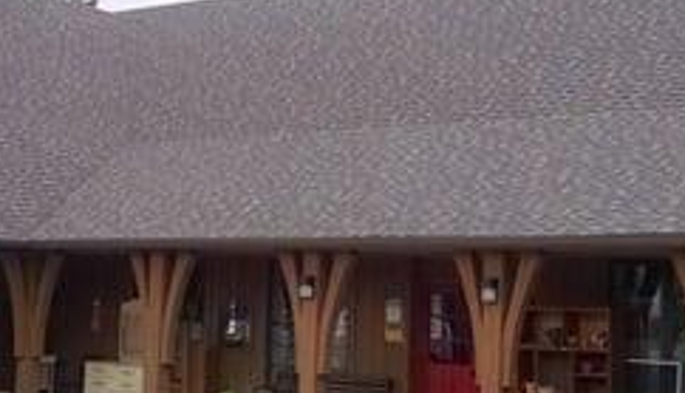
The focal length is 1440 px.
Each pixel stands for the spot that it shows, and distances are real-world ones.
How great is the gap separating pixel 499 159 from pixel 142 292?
5.06m

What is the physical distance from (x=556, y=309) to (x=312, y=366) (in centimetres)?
298

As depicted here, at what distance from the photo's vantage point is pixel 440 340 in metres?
18.7

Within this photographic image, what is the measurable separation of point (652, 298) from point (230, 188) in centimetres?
585

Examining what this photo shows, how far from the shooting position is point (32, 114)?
22.7m

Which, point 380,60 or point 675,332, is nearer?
point 675,332

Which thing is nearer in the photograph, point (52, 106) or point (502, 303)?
point (502, 303)

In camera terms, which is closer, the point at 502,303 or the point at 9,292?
the point at 502,303

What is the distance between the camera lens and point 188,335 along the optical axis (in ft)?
67.4

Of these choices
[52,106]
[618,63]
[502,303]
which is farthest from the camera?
[52,106]

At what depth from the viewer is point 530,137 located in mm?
17816

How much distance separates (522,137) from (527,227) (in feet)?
10.2

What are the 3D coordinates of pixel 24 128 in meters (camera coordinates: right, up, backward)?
(-4.87, 1.04, -22.23)

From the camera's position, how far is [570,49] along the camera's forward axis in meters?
19.8

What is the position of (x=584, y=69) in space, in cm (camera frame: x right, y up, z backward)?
(321, 169, -1908)

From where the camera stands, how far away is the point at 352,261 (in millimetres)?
16958

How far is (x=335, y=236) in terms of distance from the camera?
644 inches

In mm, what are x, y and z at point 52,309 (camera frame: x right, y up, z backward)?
(-4537, -1774, -22650)

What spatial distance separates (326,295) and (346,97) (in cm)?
494

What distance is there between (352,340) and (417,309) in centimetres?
109

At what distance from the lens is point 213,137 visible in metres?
22.1

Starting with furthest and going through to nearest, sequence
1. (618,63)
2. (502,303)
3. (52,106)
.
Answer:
(52,106), (618,63), (502,303)

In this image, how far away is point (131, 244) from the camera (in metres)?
18.5
